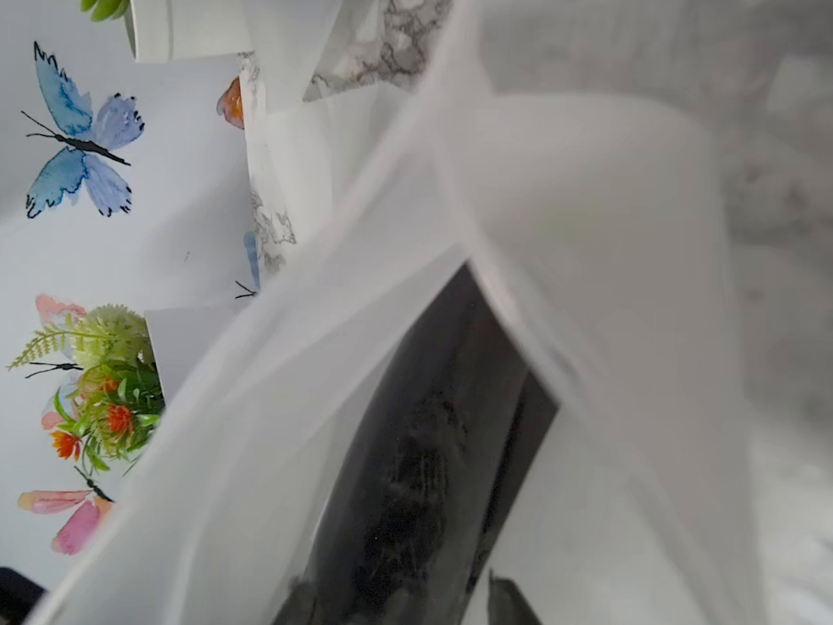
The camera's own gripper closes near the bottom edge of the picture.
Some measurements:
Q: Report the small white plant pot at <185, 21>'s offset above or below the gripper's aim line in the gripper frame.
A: Up: 12.9 centimetres.
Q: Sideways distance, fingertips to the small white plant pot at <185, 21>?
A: Left: 14.1 centimetres.
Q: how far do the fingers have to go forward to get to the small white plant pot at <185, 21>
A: 30.7 centimetres.
